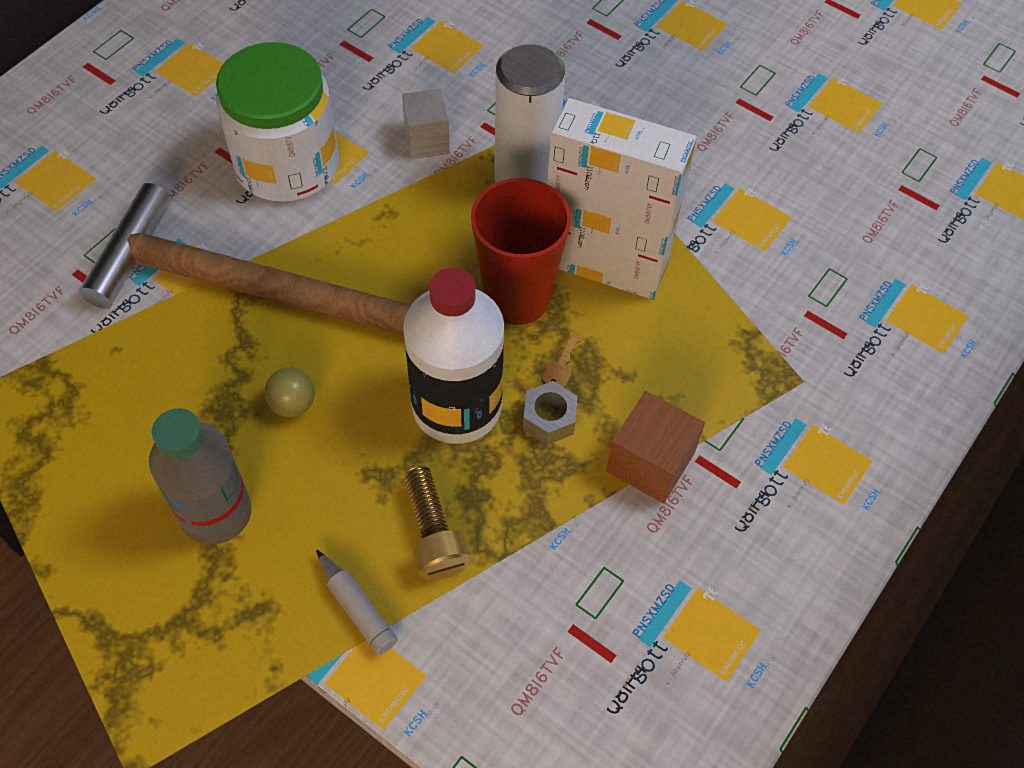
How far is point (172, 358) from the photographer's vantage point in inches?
35.97

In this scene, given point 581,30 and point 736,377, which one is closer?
point 736,377

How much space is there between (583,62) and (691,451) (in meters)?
0.42

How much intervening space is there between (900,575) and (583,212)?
939mm

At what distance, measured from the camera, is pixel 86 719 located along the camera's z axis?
148.1 cm

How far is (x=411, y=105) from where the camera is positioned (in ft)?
3.27

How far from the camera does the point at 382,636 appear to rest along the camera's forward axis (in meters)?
0.79

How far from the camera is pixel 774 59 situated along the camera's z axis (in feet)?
3.58

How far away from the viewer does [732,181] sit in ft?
3.33

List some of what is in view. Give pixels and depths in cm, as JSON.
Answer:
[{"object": "bottle", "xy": [198, 477], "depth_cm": 75.8}, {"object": "block", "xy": [426, 123], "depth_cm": 98.6}]

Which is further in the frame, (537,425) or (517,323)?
(517,323)

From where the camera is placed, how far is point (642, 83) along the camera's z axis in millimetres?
1071

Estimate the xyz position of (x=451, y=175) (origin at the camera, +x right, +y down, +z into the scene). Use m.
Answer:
(-0.052, -0.179, 1.011)

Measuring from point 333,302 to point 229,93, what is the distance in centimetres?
18.2

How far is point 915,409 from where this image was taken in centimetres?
90.6

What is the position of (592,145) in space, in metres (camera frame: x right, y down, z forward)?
(0.056, -0.167, 0.826)

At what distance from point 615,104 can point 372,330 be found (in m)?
0.32

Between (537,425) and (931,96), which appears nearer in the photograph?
(537,425)
